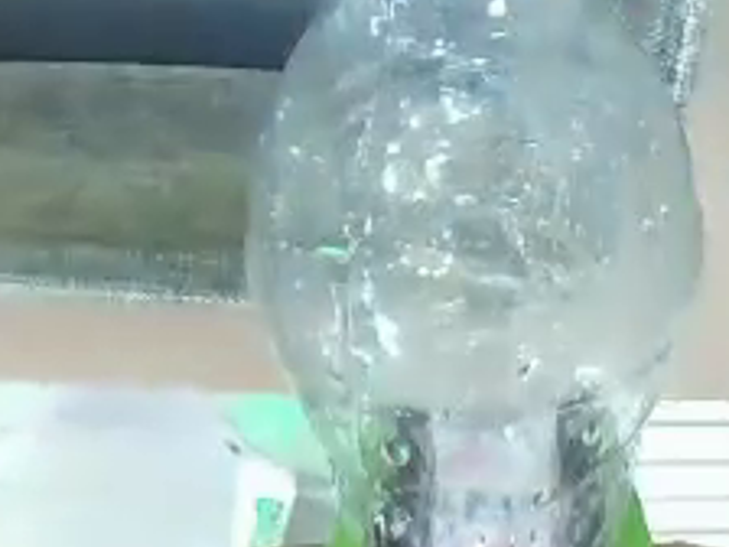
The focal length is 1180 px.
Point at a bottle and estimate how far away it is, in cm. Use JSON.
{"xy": [473, 232], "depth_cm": 9.5}
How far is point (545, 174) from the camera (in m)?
0.10
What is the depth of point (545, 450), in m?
0.10
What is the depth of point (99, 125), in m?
0.37
